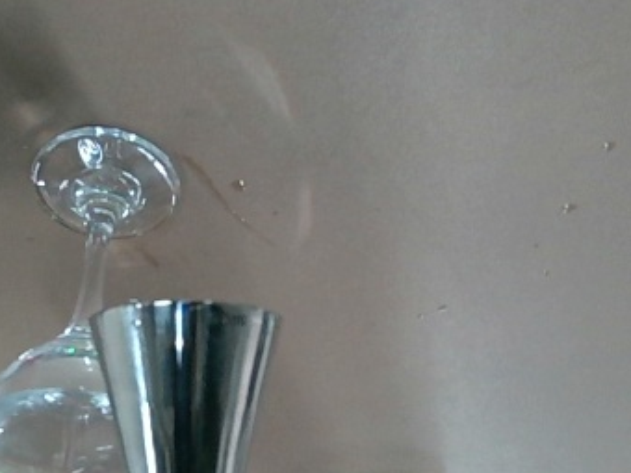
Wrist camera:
Operator: Tell me the distance between the spot at x=527, y=440 and the spot at x=615, y=410. Report lengths in metres. Roughly is fine. Leave out the unit.
Robot: 0.07
Operator: Compared with the steel jigger, is the spot at x=613, y=149 closer to the camera? It may not be in the frame, in which case answer "missing".
Robot: No
